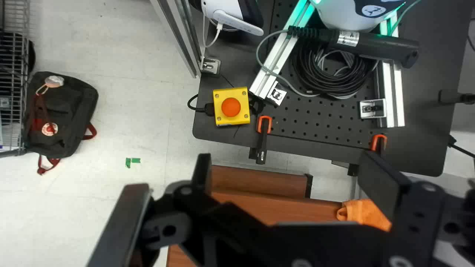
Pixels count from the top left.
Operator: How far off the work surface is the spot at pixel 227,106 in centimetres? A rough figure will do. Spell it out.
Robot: Nine centimetres.
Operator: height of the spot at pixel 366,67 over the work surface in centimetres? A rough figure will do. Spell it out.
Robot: Three centimetres.
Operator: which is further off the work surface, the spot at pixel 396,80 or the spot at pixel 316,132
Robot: The spot at pixel 396,80.
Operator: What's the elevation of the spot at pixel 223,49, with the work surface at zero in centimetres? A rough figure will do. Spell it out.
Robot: Zero centimetres.
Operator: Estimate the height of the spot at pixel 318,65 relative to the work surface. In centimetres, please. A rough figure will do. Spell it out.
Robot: Two centimetres.
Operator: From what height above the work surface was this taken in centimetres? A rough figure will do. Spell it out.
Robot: Sixty-three centimetres.
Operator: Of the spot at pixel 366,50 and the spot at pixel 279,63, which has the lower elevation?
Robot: The spot at pixel 279,63.
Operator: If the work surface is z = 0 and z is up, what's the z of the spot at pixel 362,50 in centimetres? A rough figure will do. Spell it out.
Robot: Seven centimetres.
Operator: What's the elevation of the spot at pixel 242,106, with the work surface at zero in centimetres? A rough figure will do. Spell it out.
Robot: Five centimetres.
